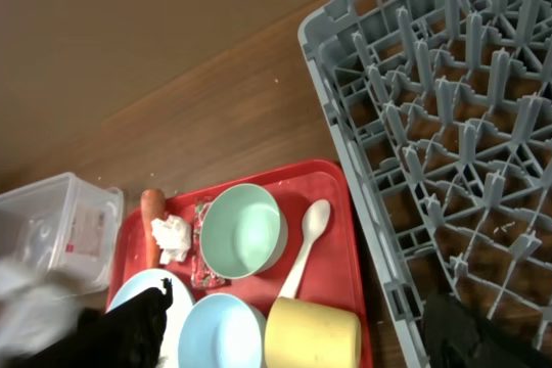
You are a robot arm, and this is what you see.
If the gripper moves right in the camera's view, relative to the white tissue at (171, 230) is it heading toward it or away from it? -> away from it
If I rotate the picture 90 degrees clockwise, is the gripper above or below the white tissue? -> below
